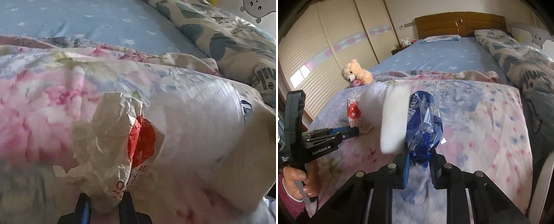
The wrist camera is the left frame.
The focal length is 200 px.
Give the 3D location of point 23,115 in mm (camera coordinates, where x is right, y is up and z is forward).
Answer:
(-109, -1, 171)

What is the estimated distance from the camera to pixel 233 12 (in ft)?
4.470

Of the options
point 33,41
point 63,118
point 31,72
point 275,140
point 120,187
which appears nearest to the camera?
point 120,187

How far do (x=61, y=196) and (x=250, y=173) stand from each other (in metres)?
0.150

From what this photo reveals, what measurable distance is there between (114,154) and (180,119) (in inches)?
1.90

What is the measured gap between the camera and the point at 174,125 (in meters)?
0.123

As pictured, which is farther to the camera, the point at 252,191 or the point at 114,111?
the point at 252,191

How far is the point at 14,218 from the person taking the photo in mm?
101

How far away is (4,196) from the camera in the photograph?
0.110 metres

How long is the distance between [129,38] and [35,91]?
1.548 feet

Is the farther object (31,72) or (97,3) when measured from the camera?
(97,3)

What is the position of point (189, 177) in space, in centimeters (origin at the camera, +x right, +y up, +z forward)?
(4.7, -5.5, 16.5)

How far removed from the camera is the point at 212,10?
43.31 inches

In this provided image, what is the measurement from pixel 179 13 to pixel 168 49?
0.416 metres

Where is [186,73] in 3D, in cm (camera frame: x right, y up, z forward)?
(8.0, 6.5, 32.0)

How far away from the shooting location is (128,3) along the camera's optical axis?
3.665 ft

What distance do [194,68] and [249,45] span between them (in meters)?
0.331

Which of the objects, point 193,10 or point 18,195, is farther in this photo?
point 193,10

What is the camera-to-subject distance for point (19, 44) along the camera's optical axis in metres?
0.401

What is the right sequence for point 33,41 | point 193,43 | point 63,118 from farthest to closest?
point 193,43, point 33,41, point 63,118

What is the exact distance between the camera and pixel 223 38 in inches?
24.96

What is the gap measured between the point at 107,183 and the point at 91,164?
1.5 cm

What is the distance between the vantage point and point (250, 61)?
1.541ft
